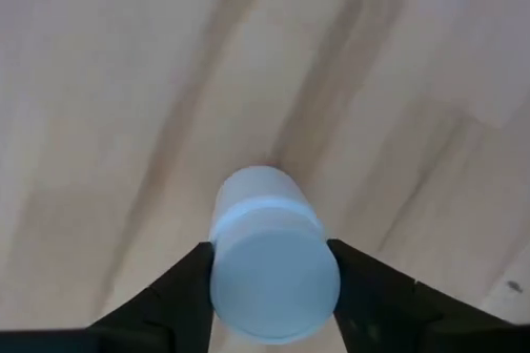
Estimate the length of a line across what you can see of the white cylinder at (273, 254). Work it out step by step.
Physical size ≈ 3.1 cm
Edges: (215, 255), (332, 253)
Size in pixels = √((332 - 215)² + (255 - 253)²) = 117 px
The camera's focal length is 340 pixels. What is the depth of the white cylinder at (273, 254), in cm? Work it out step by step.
Distance = focal length · physical size / size in pixels = 340 · 3.1 / 117 = 9.0 cm
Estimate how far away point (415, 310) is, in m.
0.06
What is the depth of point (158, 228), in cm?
16.5
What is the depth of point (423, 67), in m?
0.15
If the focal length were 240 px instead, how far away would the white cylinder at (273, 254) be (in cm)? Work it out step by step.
Distance = focal length · physical size / size in pixels = 240 · 3.1 / 117 = 6.4 cm
